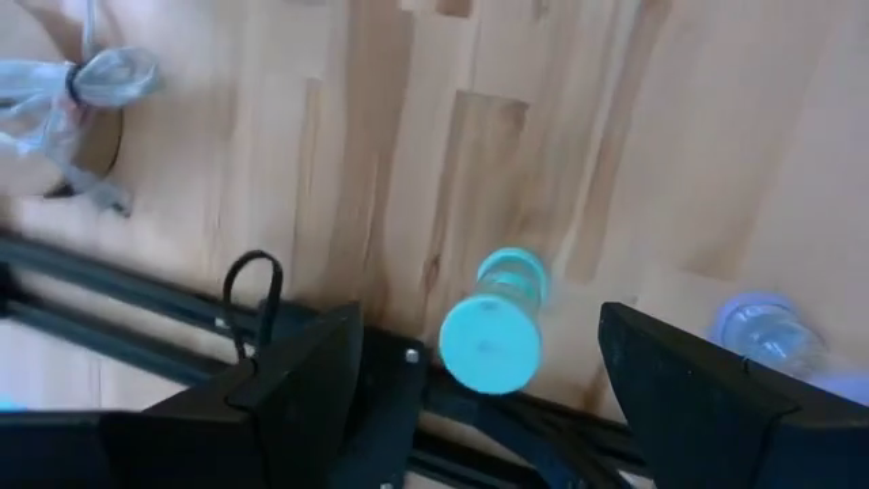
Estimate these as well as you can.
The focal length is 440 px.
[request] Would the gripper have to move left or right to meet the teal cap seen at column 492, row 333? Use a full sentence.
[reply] To line up with the teal cap seen at column 492, row 333, the gripper must shift right.
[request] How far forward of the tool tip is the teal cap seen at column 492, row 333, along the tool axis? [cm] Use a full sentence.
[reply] The gripper's remaining advance to be level with the teal cap seen at column 492, row 333 is 6.4 cm.
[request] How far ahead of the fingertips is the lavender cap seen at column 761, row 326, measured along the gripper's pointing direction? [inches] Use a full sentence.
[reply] The forward offset of the lavender cap seen at column 761, row 326 from the gripper's fingertips along the gripper's axis is 4.1 in.
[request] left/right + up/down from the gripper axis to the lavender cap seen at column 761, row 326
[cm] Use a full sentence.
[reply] The in-plane displacement from the gripper axis to the lavender cap seen at column 761, row 326 amounts to 15.8 cm to the right and 6.0 cm down.
